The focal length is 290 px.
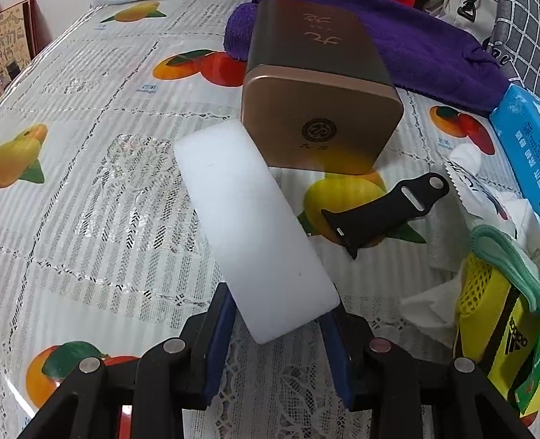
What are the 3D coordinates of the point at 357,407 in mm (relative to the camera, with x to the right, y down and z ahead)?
(22, 49, 61)

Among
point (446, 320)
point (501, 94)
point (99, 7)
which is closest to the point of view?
point (446, 320)

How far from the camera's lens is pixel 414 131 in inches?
8.10

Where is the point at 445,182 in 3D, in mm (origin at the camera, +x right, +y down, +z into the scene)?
(127, -27, 180)

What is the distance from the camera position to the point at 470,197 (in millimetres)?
113

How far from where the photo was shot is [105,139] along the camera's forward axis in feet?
0.545

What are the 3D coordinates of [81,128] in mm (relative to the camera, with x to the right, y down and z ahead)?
(-137, -65, 169)

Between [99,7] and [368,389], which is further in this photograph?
[99,7]

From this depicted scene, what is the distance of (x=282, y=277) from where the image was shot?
88 millimetres

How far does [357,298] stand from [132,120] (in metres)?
0.182

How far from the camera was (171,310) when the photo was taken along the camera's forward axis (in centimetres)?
12.3

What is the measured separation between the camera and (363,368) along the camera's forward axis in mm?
69

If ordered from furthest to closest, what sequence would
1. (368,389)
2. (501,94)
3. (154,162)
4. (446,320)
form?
(501,94) > (154,162) > (446,320) > (368,389)

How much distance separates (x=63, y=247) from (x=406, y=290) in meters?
0.188

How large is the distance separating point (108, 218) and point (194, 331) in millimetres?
92

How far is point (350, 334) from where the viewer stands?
0.080 metres

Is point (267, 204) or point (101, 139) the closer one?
point (267, 204)

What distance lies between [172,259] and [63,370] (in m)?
0.084

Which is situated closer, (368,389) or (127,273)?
(368,389)

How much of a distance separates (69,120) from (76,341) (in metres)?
0.161

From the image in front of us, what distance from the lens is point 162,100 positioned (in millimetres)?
188

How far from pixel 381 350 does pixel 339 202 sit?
0.339ft

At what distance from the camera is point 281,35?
0.446ft
